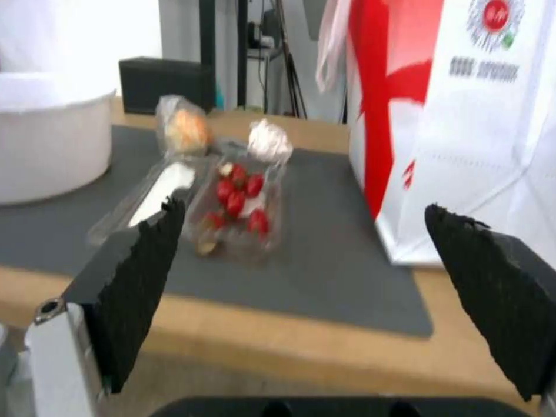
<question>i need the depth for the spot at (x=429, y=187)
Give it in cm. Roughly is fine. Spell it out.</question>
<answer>Thirty centimetres.</answer>
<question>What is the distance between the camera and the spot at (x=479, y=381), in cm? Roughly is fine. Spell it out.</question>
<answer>Twenty-four centimetres.</answer>
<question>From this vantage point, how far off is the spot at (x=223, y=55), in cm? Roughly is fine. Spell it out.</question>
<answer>One hundred thirty-nine centimetres.</answer>
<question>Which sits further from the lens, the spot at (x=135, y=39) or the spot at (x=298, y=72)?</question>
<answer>The spot at (x=298, y=72).</answer>
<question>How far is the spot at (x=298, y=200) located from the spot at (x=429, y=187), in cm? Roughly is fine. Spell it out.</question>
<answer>Twenty centimetres.</answer>
